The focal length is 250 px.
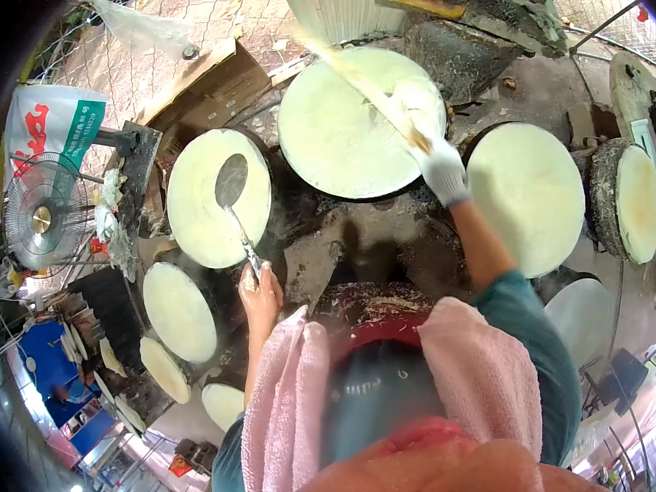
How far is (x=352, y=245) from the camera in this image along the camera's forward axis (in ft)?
4.421

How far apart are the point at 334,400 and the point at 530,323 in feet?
0.783

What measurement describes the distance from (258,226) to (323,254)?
2.676 ft

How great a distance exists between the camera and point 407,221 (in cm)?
127.3

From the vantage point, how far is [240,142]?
580 millimetres

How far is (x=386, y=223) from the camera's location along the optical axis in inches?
51.15

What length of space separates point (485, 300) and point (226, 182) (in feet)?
1.550

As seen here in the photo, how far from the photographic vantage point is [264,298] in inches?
15.19

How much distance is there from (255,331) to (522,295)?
415mm

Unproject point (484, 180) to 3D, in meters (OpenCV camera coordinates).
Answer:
(0.342, -0.152, 0.470)

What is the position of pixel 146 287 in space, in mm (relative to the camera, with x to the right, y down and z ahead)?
(-684, 137, 752)

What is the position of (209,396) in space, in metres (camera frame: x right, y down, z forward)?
(-0.504, 0.596, 0.816)

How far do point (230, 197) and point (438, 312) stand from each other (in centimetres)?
37.5

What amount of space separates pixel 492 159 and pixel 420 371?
1.608 feet

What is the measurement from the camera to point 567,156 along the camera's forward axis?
404mm

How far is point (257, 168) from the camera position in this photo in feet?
1.908

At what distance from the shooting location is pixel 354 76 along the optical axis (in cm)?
49.1

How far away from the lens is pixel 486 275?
0.360 m
